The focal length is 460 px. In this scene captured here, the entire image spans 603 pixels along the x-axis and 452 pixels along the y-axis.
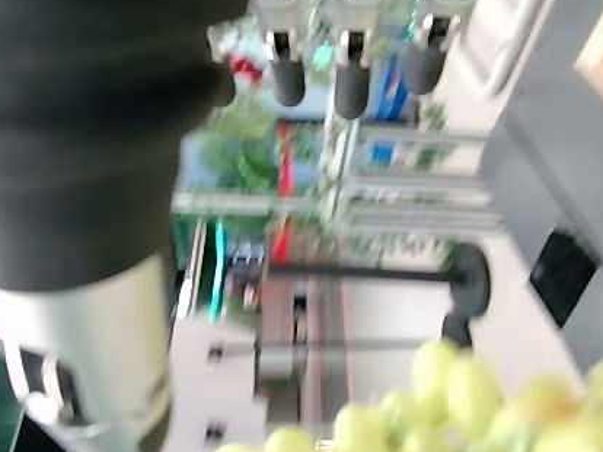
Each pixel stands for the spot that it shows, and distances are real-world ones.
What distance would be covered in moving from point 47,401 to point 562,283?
0.727m

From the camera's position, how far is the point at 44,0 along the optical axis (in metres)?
0.044

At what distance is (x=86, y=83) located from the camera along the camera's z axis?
52 millimetres

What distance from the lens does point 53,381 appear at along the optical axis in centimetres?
8.9

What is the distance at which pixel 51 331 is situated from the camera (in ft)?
0.259

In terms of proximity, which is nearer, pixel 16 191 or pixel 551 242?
pixel 16 191

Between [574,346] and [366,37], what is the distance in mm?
648

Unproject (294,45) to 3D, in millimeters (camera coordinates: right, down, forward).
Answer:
(-2, -65, 164)

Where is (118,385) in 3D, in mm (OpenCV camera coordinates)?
(-38, 33, 95)

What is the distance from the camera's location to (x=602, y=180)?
59.7 cm

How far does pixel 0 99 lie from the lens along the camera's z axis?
50 mm

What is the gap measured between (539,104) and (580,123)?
0.329 ft

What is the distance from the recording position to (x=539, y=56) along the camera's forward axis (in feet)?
2.370

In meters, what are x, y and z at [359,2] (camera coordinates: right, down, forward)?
(0.018, -0.071, 0.145)

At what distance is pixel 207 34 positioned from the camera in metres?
0.063

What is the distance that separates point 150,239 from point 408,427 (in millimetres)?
92

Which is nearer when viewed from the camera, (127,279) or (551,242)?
(127,279)

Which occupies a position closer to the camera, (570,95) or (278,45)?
(278,45)

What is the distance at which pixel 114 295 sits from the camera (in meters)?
0.080

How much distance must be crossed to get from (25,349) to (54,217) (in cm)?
3.4

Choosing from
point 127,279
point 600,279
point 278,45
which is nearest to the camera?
point 127,279

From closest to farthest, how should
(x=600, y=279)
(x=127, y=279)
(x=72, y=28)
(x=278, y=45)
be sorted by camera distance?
(x=72, y=28) → (x=127, y=279) → (x=278, y=45) → (x=600, y=279)
